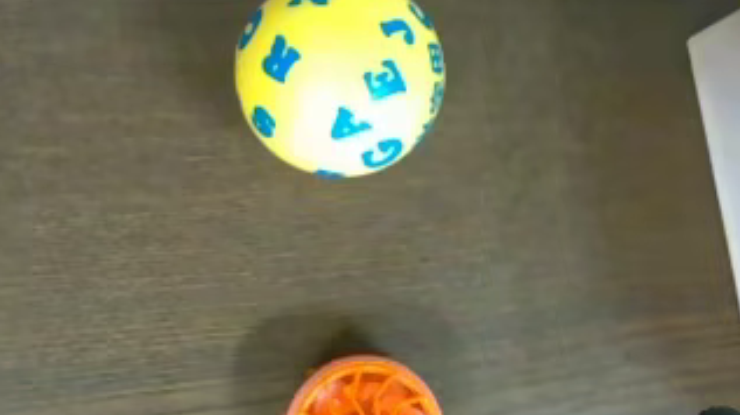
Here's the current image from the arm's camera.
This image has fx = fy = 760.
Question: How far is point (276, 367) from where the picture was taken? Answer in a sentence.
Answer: The distance between the lens and point (276, 367) is 264 millimetres.

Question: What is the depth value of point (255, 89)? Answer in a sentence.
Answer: The camera is separated from point (255, 89) by 225 millimetres.

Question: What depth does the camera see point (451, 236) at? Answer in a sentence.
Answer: From the viewpoint of this photo, point (451, 236) is 281 millimetres away.

